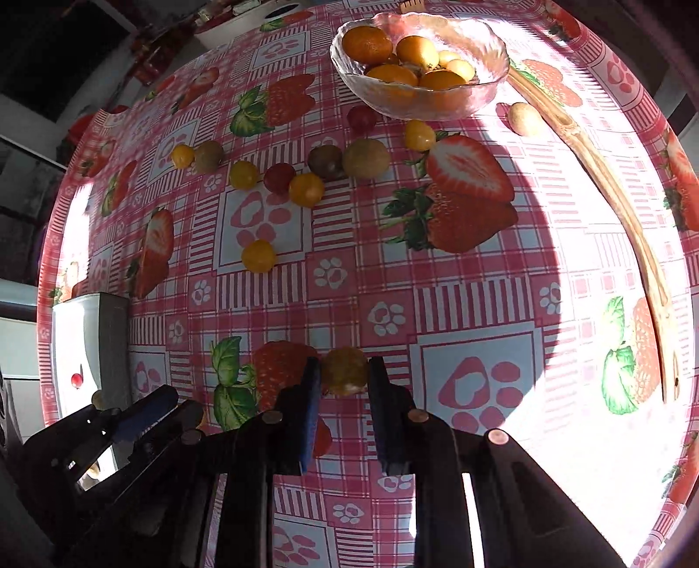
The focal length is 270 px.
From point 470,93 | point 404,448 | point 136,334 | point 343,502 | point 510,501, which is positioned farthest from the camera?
point 136,334

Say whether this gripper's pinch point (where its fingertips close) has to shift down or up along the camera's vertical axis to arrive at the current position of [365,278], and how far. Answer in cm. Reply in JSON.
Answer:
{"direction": "up", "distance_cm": 4.7}

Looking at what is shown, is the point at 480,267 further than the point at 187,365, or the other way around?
the point at 187,365

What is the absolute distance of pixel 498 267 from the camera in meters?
0.127

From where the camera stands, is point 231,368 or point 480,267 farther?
point 231,368

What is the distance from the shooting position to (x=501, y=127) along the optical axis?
0.135 m

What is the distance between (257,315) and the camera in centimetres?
15.8

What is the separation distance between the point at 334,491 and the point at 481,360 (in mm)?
114

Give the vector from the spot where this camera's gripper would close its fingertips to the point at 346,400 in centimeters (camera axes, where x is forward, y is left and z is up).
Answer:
(0.9, -0.1, -1.9)

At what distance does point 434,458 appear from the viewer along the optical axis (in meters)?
0.061

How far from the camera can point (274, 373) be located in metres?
0.150

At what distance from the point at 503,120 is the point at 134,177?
386mm

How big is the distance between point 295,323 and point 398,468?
102 millimetres

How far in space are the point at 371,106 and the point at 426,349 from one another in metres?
0.152

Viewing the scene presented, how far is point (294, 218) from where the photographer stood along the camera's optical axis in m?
0.162

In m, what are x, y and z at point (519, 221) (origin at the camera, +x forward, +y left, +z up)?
(0.126, -0.102, 0.044)

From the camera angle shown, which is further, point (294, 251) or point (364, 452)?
point (294, 251)

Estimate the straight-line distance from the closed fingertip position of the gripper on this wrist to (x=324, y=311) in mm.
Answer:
36

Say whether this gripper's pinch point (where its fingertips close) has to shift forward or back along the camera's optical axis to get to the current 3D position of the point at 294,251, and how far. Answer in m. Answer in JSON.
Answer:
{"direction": "forward", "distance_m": 0.029}

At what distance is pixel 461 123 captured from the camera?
0.469ft

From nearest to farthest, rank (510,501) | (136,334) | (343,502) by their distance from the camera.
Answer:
(510,501)
(343,502)
(136,334)

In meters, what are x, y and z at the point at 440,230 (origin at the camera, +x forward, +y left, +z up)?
(0.138, -0.054, 0.037)

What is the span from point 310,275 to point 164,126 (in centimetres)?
30.9

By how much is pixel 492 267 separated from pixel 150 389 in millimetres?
267

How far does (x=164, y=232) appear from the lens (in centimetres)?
19.5

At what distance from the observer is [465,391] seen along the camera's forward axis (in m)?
0.123

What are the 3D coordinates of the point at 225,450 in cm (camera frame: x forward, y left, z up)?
(6.9, 3.7, -4.8)
